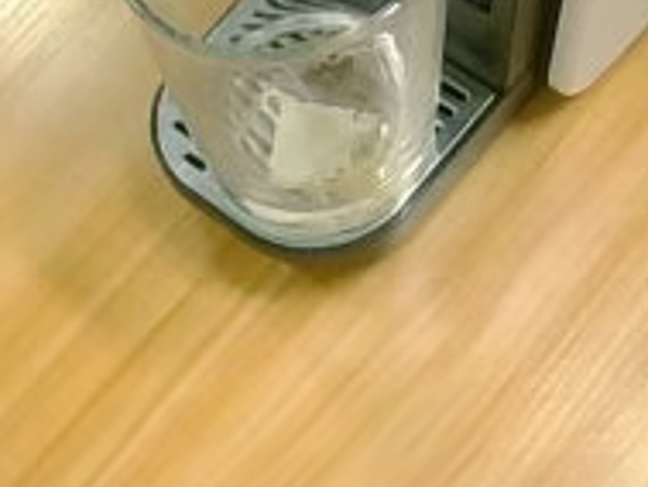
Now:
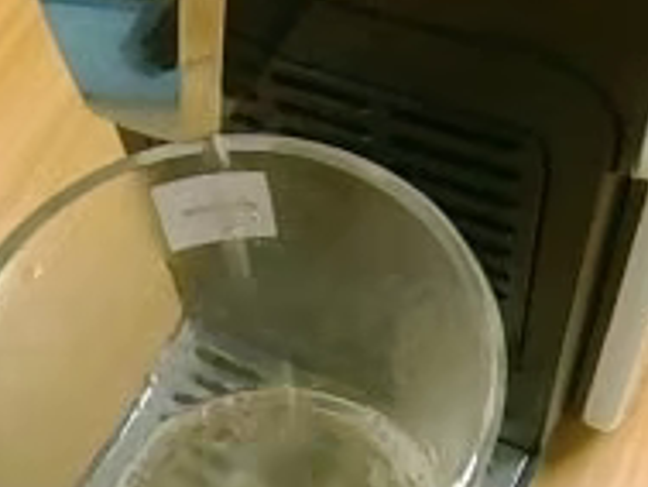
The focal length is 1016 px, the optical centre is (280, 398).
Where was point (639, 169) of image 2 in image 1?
out of view
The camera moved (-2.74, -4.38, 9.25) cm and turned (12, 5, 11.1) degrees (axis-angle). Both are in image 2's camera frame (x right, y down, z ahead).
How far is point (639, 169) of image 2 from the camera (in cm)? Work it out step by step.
In image 1: out of view, so can't triangulate
Depth ≈ 12.8 cm
